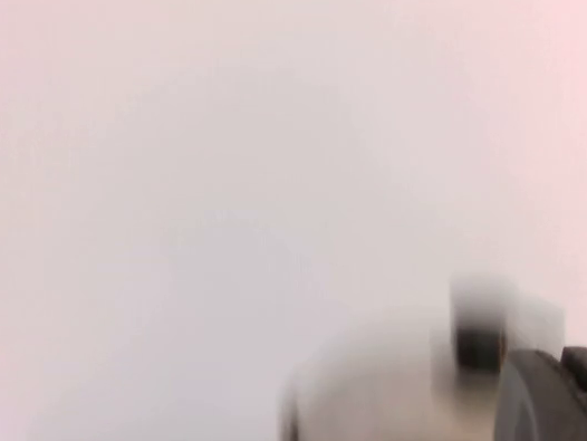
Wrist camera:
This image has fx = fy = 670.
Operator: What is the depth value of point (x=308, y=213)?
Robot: approximately 52.4 cm
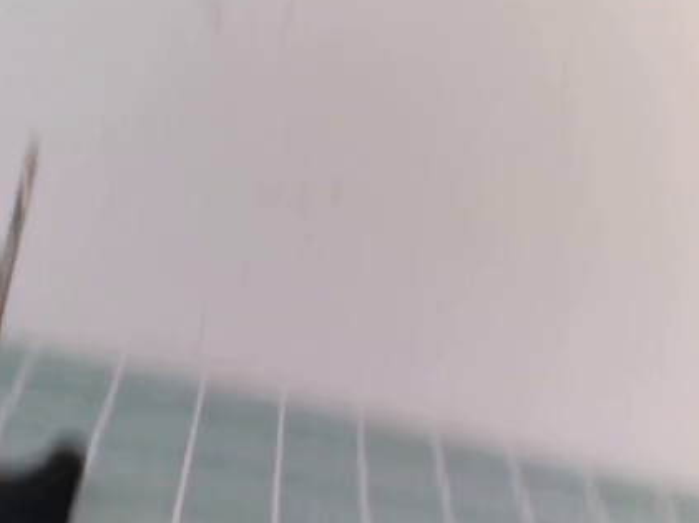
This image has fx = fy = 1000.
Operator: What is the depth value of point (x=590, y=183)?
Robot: approximately 55.1 cm
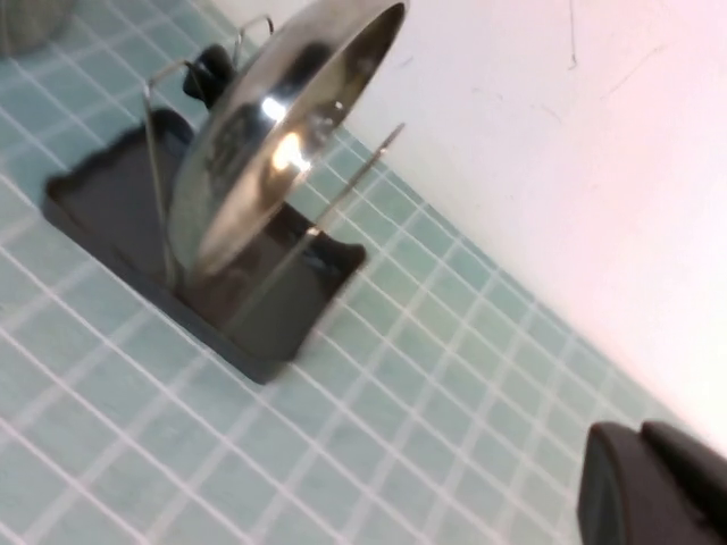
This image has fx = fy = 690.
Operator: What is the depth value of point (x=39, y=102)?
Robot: approximately 49.2 cm
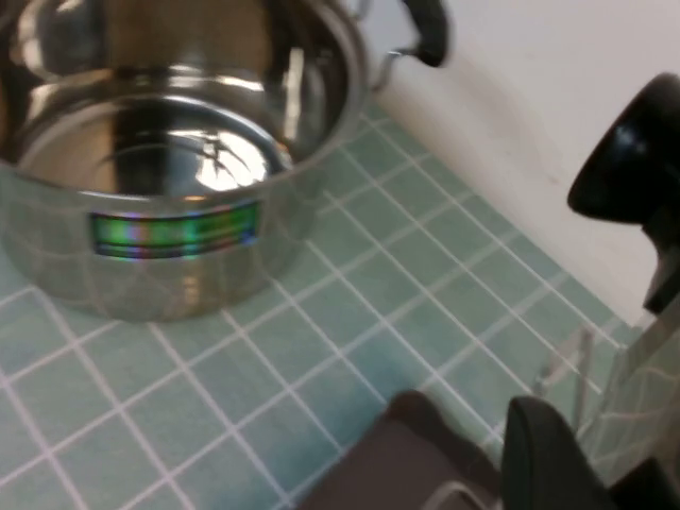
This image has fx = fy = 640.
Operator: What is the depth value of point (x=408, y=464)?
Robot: approximately 35.0 cm
